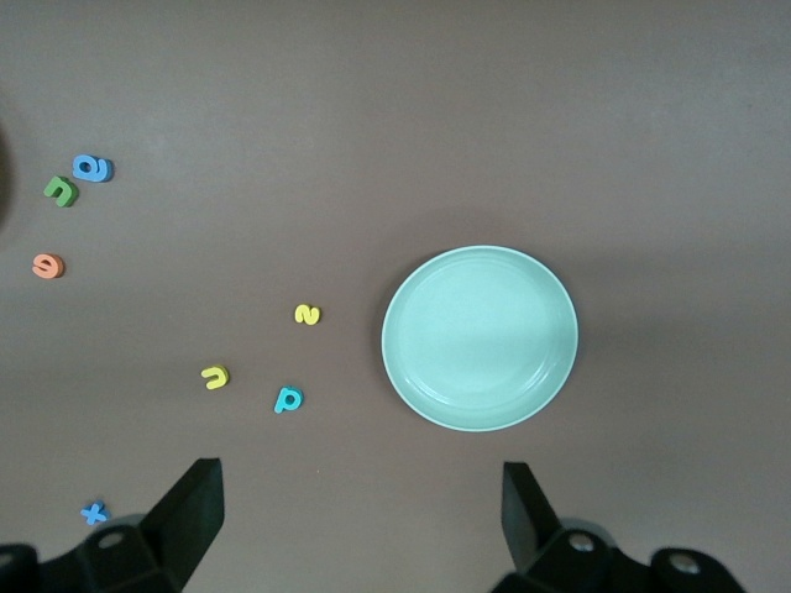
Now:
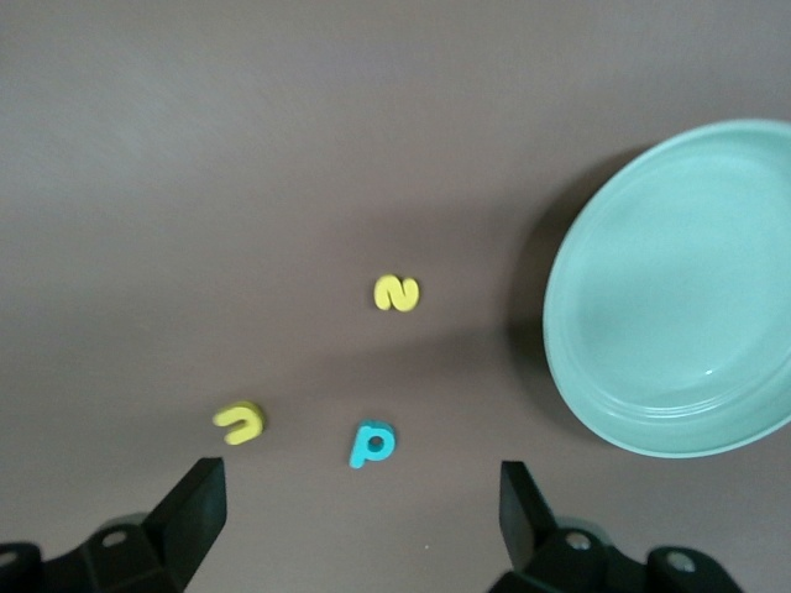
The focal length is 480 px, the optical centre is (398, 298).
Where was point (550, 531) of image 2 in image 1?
on the gripper
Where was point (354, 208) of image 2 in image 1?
[288, 265]
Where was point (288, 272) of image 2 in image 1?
[250, 295]
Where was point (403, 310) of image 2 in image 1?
[310, 324]
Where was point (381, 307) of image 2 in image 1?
[297, 321]
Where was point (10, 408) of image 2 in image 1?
[91, 351]
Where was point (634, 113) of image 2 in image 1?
[445, 230]
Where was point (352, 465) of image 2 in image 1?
[275, 410]
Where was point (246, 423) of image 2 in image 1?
[218, 377]
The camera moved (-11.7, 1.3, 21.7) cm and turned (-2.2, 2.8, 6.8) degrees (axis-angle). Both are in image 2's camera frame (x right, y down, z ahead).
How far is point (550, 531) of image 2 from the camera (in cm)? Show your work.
In image 1: it moves with the camera, so can't triangulate
Depth ≈ 11.3 cm
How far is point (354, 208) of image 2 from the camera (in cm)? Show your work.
In image 1: (288, 265)
Lens distortion: small
With the camera's turn undone = (288, 265) rotated by (2.2, -2.8, -6.8) degrees = (258, 261)
Parallax in x = 258 - 354 = -96 px
Pixels from centre = 258 - 398 = -140 px
Depth = (focal length * move right - pixels from centre * move ahead) / parallax = (480 * (-11.7) - (-140) * 21.7) / (-96) = (-5616 - (-3038)) / (-96) = -2578 / (-96) = 26.9 cm
